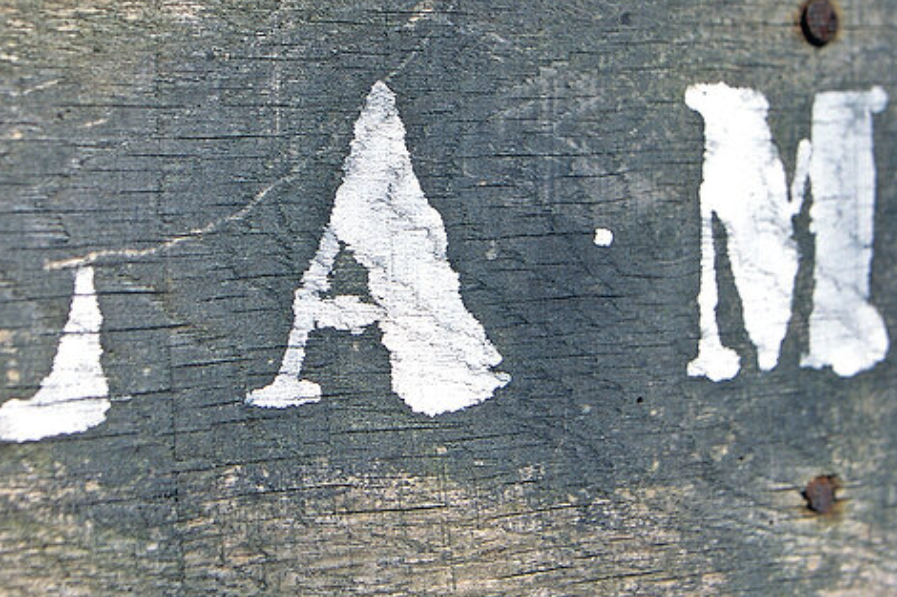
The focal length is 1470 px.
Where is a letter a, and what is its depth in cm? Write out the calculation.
Pixel: (392, 277)
Opposite edges: (375, 84), (417, 411)
Apparent size = √((417 - 375)² + (411 - 84)²) = 330 px
True size ≈ 7.6 cm
Distance from the camera = focal length × true size / apparent size = 1470 × 7.6 / 330 = 33.9 cm
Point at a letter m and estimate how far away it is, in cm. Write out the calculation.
Pixel: (771, 229)
Opposite edges: (762, 94), (804, 365)
Apparent size = √((804 - 762)² + (365 - 94)²) = 274 px
True size ≈ 6.9 cm
Distance from the camera = focal length × true size / apparent size = 1470 × 6.9 / 274 = 37.0 cm
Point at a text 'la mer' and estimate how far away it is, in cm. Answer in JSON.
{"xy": [458, 346], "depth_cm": 34.3}
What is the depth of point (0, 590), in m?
0.316
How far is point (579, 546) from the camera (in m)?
0.354
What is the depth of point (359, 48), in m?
0.338
